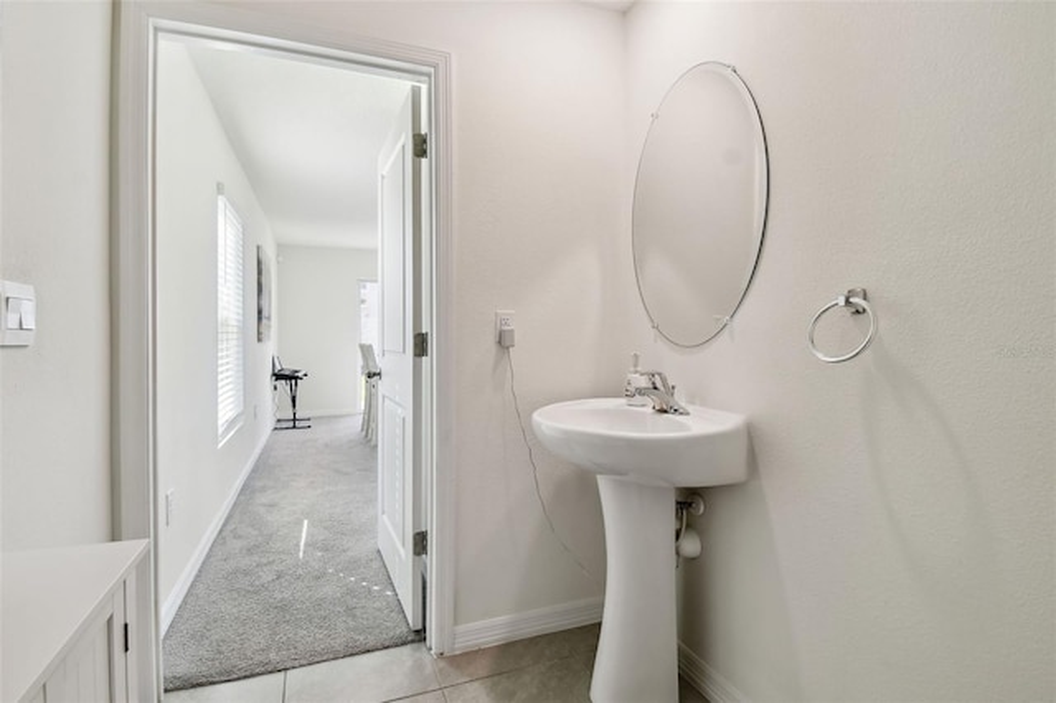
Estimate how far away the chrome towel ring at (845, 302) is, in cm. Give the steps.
Edge pixels: (847, 290), (847, 362)
True size ≈ 15.6 cm
Size in the image = 362 − 290 = 72 px
Focal length ≈ 500 px
Depth = focal length × true size / size in the image = 500 × 15.6 / 72 = 108.3 cm
